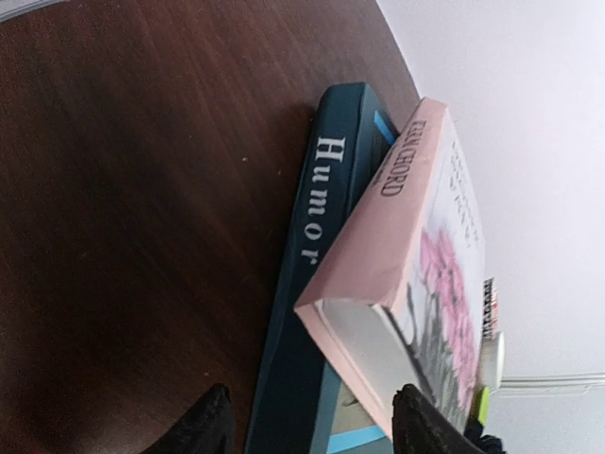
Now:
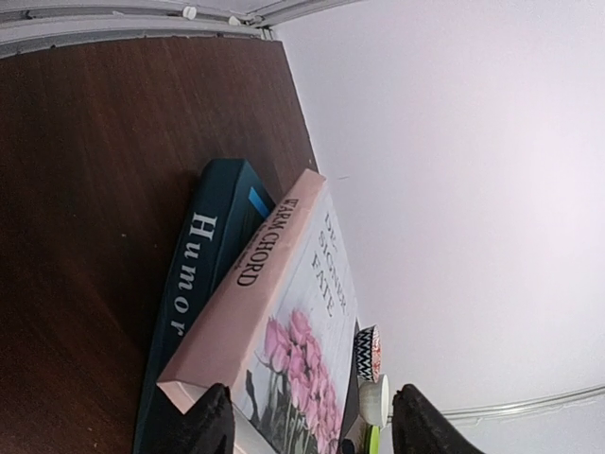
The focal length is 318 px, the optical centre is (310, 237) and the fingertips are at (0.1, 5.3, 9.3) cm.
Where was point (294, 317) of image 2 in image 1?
[441, 236]
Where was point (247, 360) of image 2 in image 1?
[407, 270]
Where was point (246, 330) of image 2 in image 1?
[403, 236]
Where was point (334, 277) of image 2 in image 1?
[467, 207]
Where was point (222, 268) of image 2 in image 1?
[358, 187]
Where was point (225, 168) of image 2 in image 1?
[346, 93]
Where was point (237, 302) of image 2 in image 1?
[386, 211]
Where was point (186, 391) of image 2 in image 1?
[325, 315]
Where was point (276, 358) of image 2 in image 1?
[430, 278]
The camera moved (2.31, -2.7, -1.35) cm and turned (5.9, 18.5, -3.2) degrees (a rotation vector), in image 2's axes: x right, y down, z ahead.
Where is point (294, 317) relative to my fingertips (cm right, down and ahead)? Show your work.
In image 1: (441, 236)
Lens distortion: small
Without the rotation = (441, 236) rotated by (-5.9, -18.5, 3.2) degrees = (331, 272)
Shift in y = 272 - 317 = -45 px
Pixels from centre = 272 - 237 = 35 px
Depth = (focal length · move down - pixels from centre · move ahead) / shift = (318 · (-2.7) - 35 · (-1.35)) / (-45) = (-858.6 - (-47.25)) / (-45) = -811.35 / (-45) = 18.0 cm
Right of the camera = (x - centre x) · depth / focal length = (294 - 310) · 18.0 / 318 = -0.9 cm
Down from the camera = (y - centre y) · depth / focal length = (317 - 237) · 18.0 / 318 = 4.5 cm
Offset = (right, down, depth) - fingertips = (-0.9, 4.5, 18.0) - (0.1, 5.3, 9.3) = (-1.0, -0.8, 8.7) cm
If I closed now, would that point be between the fingertips? no
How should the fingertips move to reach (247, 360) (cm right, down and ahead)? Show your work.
In image 1: (407, 270)
Lens distortion: too large to triangulate
Depth by eye ≈ 12.3 cm
Right of the camera ≈ -2.6 cm
Down from the camera ≈ 5.1 cm
Offset = (right, down, depth) - fingertips = (-2.6, 5.1, 12.3) - (0.1, 5.3, 9.3) = (-2.7, -0.2, 3.0) cm
If I closed now, would that point be between the fingertips? no
